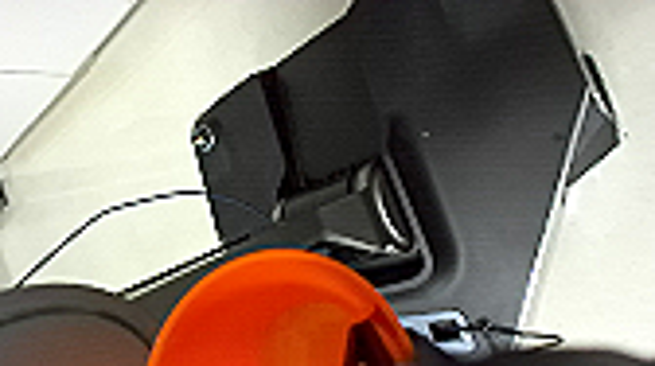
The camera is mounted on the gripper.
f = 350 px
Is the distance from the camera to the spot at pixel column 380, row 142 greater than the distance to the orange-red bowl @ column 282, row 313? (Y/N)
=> Y.
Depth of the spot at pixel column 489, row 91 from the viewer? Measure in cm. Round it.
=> Roughly 42 centimeters from the viewpoint.
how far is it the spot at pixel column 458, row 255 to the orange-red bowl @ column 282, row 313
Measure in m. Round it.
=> Around 0.33 meters.
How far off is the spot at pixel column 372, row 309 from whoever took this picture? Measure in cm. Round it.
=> Roughly 14 centimeters.
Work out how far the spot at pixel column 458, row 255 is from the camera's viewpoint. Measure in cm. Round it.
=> Somewhere near 45 centimeters.
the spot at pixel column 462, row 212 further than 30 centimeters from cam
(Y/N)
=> Y.
